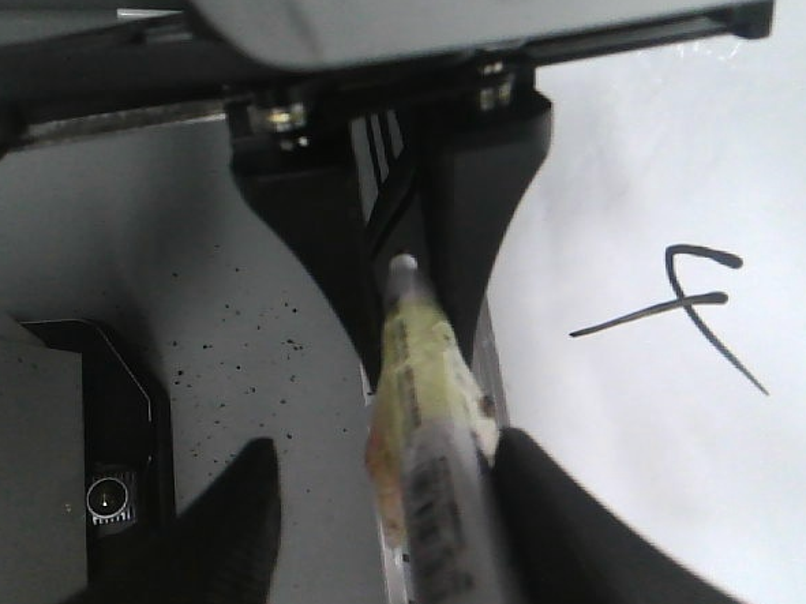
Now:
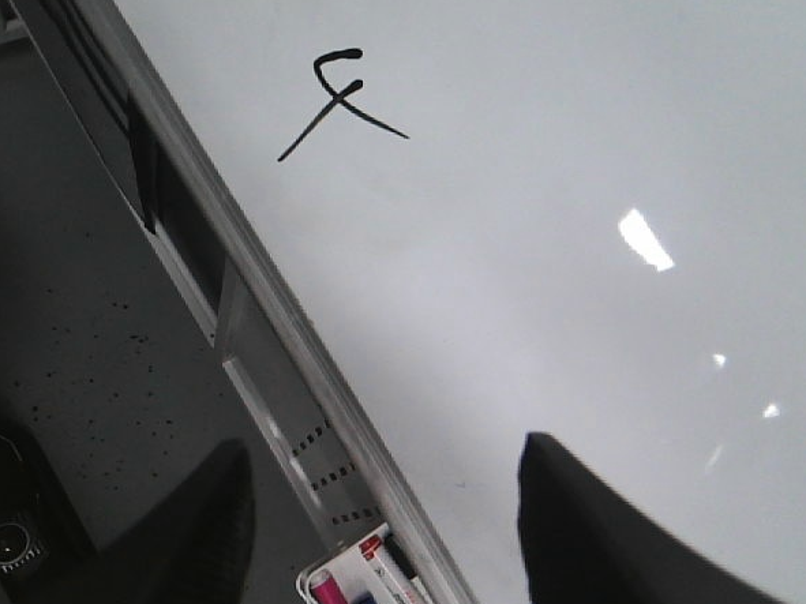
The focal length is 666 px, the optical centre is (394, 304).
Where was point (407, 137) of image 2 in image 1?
[765, 391]
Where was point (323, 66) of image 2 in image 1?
[679, 257]
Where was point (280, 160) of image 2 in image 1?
[573, 335]
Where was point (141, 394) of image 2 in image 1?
[274, 399]
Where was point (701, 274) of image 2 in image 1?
out of view
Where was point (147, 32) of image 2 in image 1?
hidden
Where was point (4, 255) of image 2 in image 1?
[213, 223]
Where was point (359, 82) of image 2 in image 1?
[722, 296]
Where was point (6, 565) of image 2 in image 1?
[97, 517]
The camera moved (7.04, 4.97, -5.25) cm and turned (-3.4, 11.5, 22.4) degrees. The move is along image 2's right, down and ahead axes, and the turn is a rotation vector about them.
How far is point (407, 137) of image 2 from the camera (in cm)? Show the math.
In image 1: (765, 391)
Lens distortion: small
With the camera's turn undone = (765, 391) rotated by (3.4, -11.5, -22.4) degrees = (606, 236)
Disparity in x = 606 - 407 = 199 px
Pixels from centre = 606 - 394 = 212 px
Depth = (focal length * move right - pixels from centre * move ahead) / disparity = (666 * 7.04 - 212 * (-5.25)) / 199 = (4688.64 - (-1113)) / 199 = 5801.64 / 199 = 29.2 cm
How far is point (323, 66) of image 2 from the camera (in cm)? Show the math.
In image 1: (679, 257)
Lens distortion: small
With the camera's turn undone = (679, 257) rotated by (3.4, -11.5, -22.4) degrees = (493, 146)
Disparity in x = 493 - 323 = 170 px
Pixels from centre = 493 - 394 = 99 px
Depth = (focal length * move right - pixels from centre * move ahead) / disparity = (666 * 7.04 - 99 * (-5.25)) / 170 = (4688.64 - (-519.75)) / 170 = 5208.39 / 170 = 30.6 cm
